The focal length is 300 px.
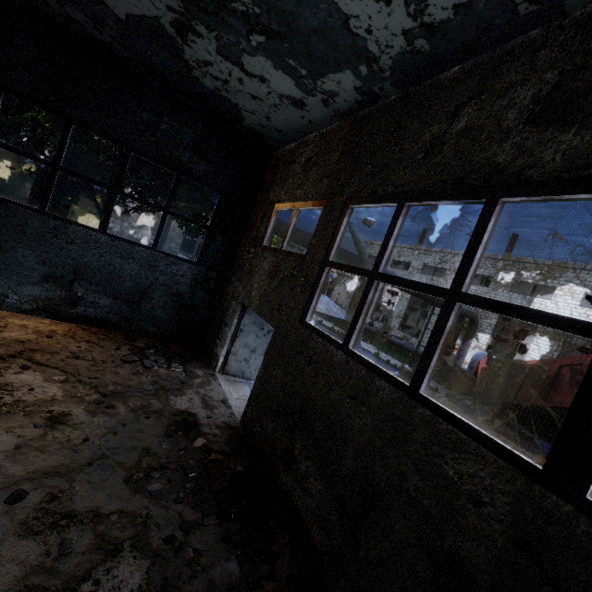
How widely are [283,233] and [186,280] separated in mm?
4154

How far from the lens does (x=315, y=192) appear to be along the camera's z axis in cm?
646

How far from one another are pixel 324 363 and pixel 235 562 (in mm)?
2659

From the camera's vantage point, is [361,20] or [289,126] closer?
[361,20]

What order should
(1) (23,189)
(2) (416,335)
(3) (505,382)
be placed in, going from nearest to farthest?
(3) (505,382) < (1) (23,189) < (2) (416,335)

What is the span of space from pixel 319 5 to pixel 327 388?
17.4 feet

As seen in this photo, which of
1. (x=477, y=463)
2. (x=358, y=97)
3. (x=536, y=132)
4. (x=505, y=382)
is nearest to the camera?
(x=477, y=463)

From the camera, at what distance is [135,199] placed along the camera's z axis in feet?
27.0

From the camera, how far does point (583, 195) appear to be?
2555 mm

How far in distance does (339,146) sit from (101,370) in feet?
23.0

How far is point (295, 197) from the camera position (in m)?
7.27

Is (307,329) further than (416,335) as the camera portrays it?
No

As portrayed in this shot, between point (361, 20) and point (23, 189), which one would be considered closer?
point (361, 20)

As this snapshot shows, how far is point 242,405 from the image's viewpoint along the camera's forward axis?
293 inches

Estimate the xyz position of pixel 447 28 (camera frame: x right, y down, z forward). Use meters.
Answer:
(1.85, -3.27, 3.62)

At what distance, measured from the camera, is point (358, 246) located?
13.5 metres

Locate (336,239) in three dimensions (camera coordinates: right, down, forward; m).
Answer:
(0.74, -1.04, 5.41)

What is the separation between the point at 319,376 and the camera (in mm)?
4668

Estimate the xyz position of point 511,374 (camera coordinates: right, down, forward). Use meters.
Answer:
(7.65, 2.78, 10.52)

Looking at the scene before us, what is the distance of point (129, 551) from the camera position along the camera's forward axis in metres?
3.21

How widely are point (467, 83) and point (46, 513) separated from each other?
7207mm

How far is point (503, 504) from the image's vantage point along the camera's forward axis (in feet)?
7.80

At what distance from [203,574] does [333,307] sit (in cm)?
519
